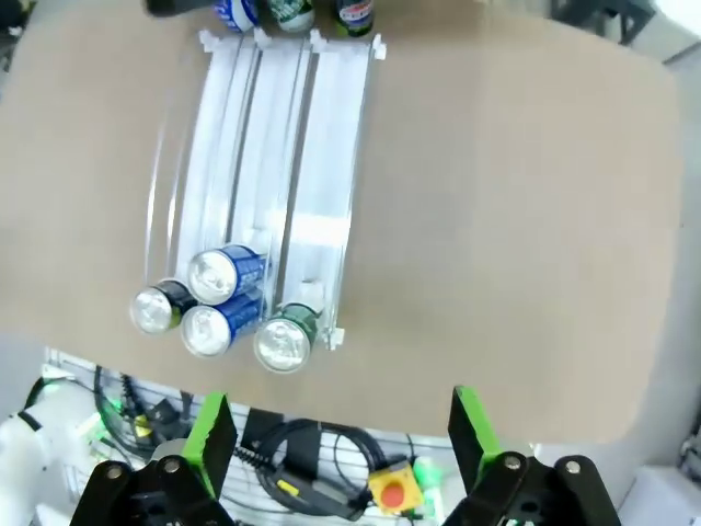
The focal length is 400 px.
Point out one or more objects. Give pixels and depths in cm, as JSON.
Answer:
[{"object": "rack", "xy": [275, 164], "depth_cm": 46.9}]

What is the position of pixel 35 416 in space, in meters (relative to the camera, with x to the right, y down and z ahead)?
(-0.576, 0.262, 0.527)

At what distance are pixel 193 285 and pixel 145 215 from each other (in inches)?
8.50

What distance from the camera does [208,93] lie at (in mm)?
466

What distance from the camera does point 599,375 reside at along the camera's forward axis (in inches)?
18.76

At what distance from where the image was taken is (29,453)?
0.47 meters

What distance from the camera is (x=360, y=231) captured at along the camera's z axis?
47.7 centimetres

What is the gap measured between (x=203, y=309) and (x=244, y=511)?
0.58 meters

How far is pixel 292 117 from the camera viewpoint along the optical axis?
1.515ft

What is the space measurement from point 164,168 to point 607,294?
623 millimetres

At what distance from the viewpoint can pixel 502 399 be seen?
0.49m

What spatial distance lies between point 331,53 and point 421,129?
151 mm

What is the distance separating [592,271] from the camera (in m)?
0.46

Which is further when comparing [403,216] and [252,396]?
[252,396]

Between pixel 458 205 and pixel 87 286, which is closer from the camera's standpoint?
pixel 458 205

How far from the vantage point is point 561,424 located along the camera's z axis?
1.598 ft

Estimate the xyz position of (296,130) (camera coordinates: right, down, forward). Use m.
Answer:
(-0.068, -0.174, 0.464)
